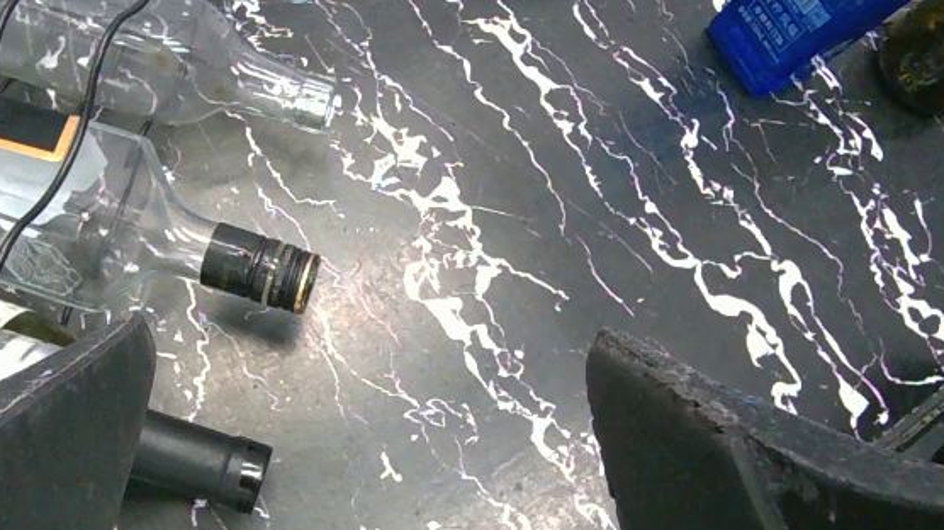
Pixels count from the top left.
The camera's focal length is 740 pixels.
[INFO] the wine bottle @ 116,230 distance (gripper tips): 19.4 cm
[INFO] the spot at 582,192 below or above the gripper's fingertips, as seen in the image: above
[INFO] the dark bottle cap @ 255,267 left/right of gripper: left
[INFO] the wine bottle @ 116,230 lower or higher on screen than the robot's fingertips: higher
